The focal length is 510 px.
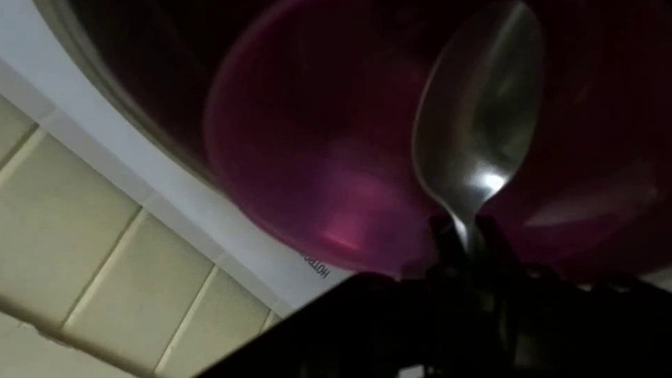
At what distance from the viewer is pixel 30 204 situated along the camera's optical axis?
0.980 ft

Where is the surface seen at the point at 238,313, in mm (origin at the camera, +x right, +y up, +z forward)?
(-79, -102, 422)

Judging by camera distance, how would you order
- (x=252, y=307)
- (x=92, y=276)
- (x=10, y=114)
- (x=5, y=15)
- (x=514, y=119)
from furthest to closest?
(x=252, y=307) → (x=92, y=276) → (x=10, y=114) → (x=5, y=15) → (x=514, y=119)

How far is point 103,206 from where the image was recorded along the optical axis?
33.0cm

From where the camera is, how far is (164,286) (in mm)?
369

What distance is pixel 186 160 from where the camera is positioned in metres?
0.187

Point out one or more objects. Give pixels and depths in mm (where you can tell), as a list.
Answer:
- spoon (481,101): 146 mm
- pink bowl (341,129)
- silver bowl (65,39)

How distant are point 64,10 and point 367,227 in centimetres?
10.8

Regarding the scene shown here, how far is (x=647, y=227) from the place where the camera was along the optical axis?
4.95 inches

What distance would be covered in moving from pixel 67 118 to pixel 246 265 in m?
0.135

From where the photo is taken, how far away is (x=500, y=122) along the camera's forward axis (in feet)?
0.485

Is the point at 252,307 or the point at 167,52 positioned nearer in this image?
the point at 167,52

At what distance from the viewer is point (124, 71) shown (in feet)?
0.519

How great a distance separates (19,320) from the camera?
29.8 centimetres

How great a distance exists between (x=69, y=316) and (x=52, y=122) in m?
0.126

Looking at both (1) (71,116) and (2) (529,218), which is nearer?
(2) (529,218)

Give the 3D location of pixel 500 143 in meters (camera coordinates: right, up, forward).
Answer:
(0.049, 0.013, 0.150)

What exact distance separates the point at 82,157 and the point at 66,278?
84 millimetres
